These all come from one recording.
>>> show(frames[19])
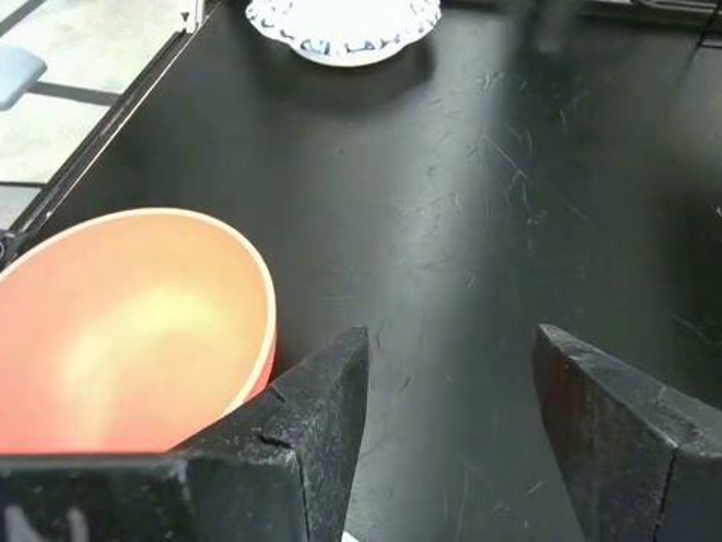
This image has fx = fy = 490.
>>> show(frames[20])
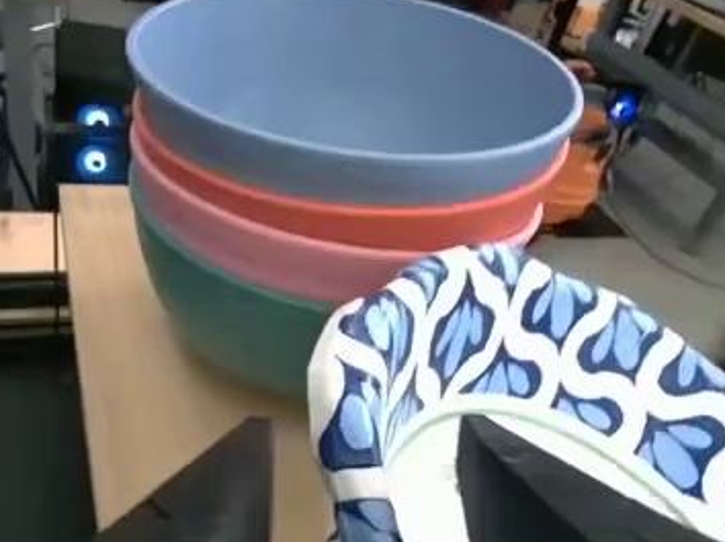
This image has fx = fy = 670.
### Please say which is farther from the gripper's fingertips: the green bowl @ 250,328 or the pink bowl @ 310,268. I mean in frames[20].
The green bowl.

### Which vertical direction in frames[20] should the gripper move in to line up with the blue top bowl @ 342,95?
Up.

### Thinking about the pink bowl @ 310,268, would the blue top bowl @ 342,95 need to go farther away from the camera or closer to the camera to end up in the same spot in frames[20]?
Closer.

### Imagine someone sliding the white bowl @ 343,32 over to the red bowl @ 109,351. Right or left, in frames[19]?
Left.

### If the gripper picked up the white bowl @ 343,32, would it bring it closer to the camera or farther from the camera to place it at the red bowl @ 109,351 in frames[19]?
Closer.

